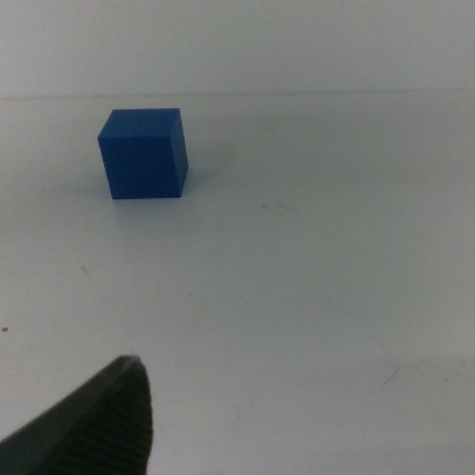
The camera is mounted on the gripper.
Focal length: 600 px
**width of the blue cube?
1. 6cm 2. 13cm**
1.

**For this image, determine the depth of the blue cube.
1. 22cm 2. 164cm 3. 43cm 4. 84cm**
3.

